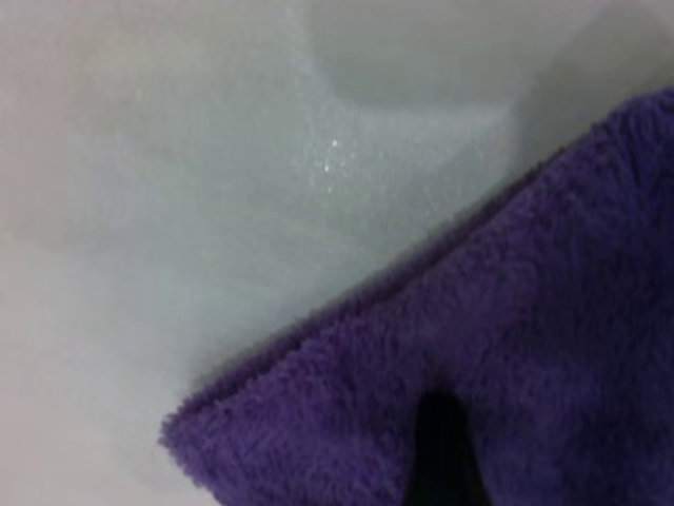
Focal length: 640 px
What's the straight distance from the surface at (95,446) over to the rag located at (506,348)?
87 mm
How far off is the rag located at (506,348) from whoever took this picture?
118 mm
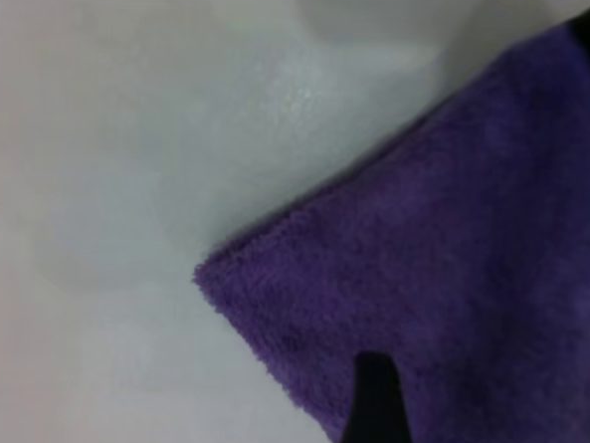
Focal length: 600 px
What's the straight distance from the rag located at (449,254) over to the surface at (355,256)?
26 mm
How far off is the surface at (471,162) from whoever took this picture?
165 mm
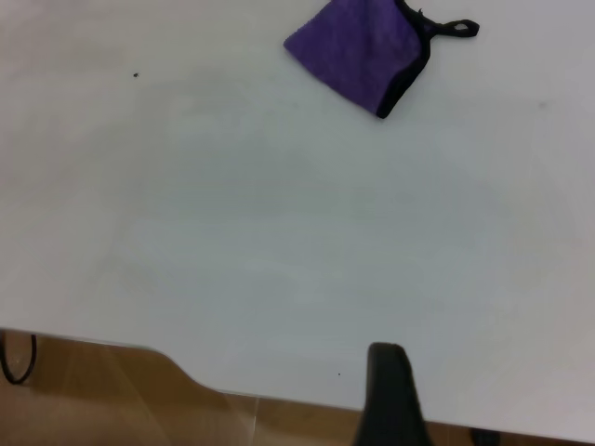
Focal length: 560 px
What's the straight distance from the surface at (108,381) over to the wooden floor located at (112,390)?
14 mm
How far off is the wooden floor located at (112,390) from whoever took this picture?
776 mm
